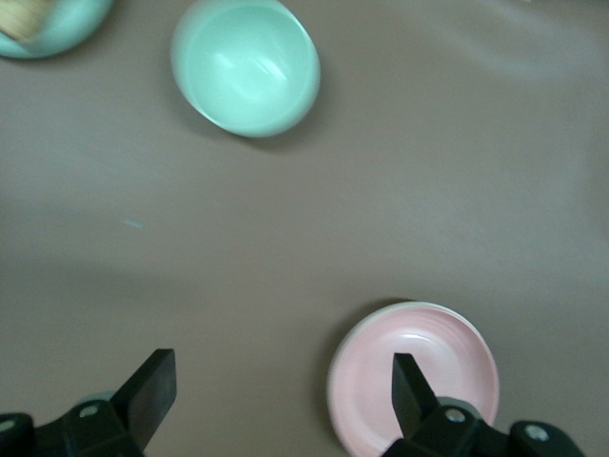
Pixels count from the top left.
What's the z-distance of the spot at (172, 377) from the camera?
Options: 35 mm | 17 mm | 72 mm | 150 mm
150 mm
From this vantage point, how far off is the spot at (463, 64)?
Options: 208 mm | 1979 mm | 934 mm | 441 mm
441 mm
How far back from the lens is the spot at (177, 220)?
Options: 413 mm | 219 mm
413 mm
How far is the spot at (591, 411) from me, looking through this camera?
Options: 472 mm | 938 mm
472 mm
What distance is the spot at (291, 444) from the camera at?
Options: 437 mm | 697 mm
437 mm
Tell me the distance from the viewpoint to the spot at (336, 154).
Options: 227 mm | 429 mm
429 mm
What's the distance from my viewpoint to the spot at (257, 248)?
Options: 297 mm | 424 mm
424 mm
